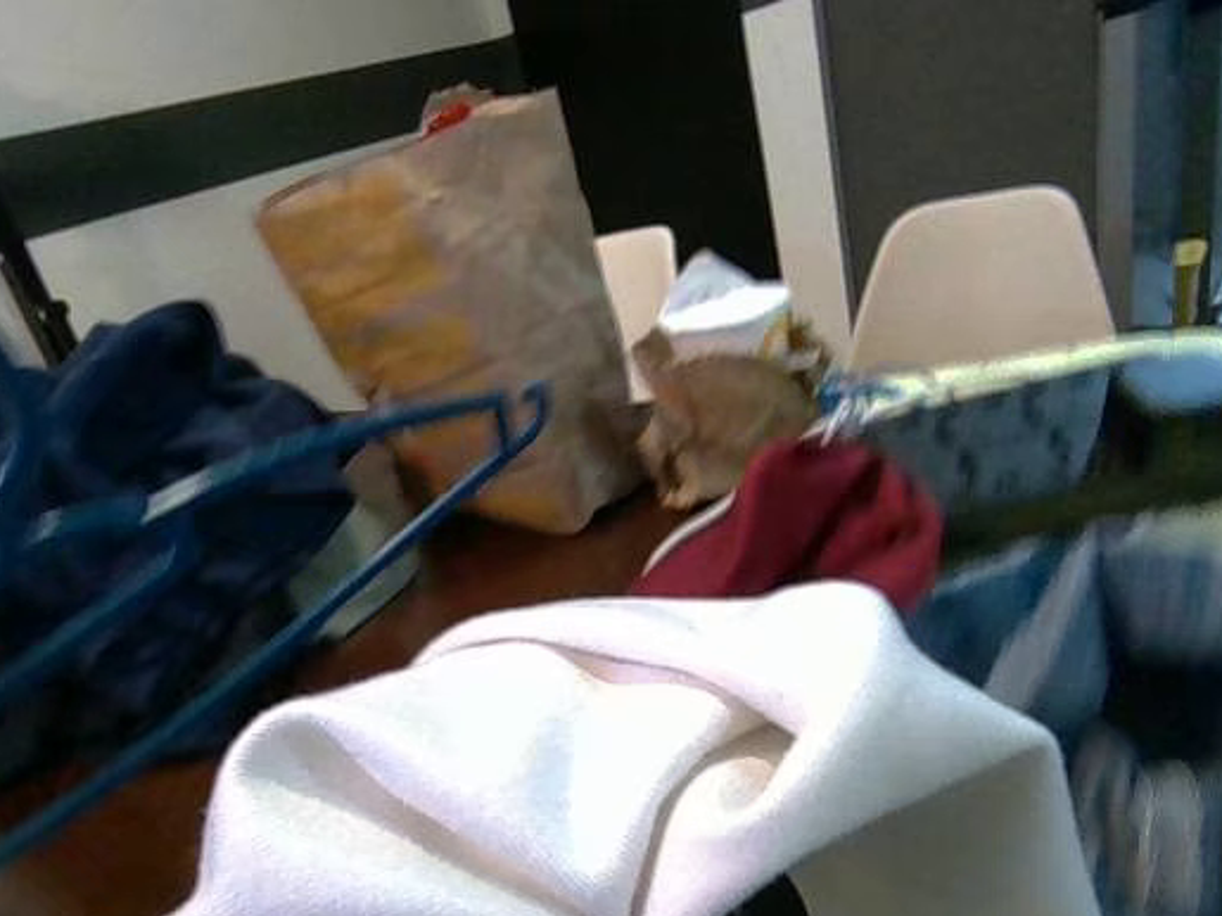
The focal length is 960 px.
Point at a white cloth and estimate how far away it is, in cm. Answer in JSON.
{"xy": [667, 798], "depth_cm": 7.5}
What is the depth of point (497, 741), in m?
0.08
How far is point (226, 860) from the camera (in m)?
0.07
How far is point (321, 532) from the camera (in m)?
0.64
